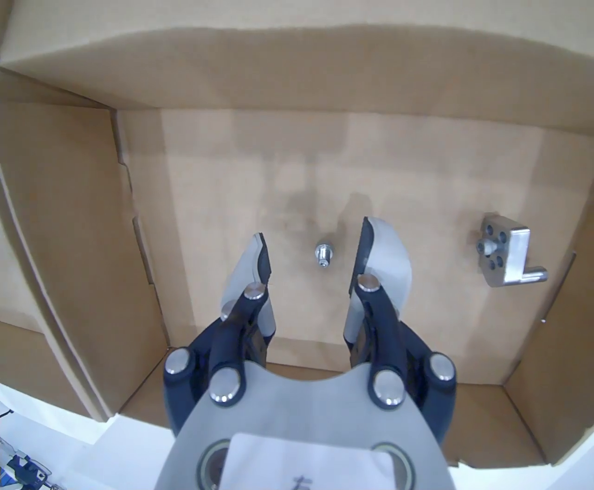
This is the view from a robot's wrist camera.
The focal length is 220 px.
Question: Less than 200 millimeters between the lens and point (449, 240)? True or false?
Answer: True.

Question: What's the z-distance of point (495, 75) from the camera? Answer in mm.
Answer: Approximately 74 millimeters.

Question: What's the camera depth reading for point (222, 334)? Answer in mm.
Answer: Approximately 73 millimeters.

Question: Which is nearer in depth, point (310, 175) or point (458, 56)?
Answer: Point (458, 56).

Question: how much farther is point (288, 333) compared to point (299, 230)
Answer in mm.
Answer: Approximately 30 millimeters.

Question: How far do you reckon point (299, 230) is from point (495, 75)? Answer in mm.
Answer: Approximately 114 millimeters.

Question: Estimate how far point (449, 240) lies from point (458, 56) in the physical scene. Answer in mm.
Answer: Approximately 104 millimeters.

